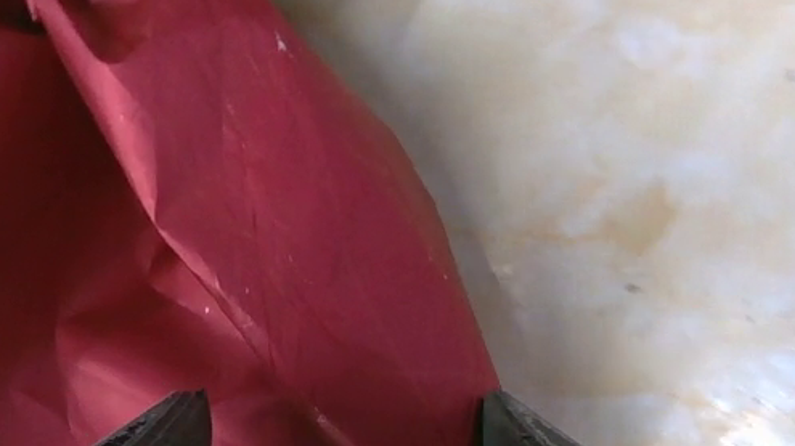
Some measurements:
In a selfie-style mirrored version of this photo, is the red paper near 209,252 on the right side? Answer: yes
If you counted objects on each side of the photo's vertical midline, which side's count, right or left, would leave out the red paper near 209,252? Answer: right
